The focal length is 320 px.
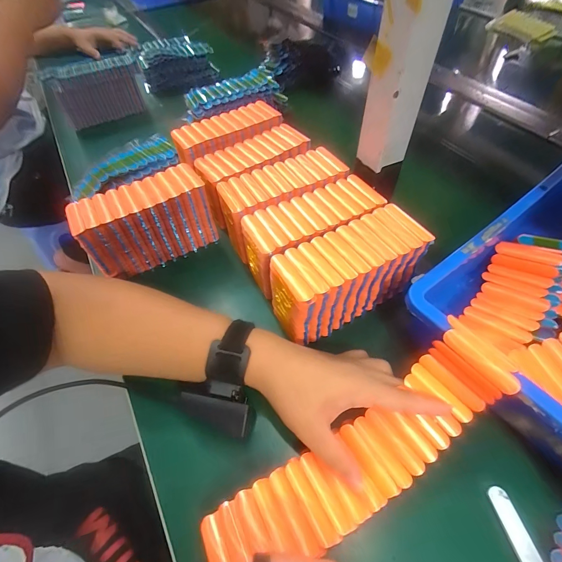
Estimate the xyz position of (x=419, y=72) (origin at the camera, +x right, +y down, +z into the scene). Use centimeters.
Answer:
(13.2, -19.9, 30.5)

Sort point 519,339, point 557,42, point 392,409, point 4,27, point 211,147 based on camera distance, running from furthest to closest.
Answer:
point 557,42 → point 4,27 → point 211,147 → point 519,339 → point 392,409

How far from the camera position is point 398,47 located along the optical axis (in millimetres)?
289

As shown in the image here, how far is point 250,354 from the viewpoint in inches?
11.40

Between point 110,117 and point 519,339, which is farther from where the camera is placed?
point 110,117

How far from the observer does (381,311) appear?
1.289ft

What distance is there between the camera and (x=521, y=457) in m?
0.284

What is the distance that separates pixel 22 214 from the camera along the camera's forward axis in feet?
2.785

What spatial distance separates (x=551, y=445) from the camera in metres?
0.271

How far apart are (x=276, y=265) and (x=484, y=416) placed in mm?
240

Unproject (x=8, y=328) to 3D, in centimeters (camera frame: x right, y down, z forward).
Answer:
(-22.9, 4.0, 26.9)

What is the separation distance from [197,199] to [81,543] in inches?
15.44

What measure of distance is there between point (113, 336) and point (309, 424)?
8.18 inches

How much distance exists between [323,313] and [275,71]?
66.5cm

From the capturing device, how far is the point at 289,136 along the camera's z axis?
0.485 meters

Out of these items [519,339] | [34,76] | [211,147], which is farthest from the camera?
[34,76]

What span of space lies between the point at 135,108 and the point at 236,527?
0.798 metres

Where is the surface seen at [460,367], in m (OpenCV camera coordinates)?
(0.155, 0.074, 0.275)

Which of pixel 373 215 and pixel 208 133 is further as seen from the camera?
pixel 208 133

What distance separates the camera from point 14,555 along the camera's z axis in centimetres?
25.1

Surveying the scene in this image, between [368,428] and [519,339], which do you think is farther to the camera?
[519,339]

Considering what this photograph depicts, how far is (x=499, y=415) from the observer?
29.6 cm

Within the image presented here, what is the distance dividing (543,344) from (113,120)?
843 millimetres
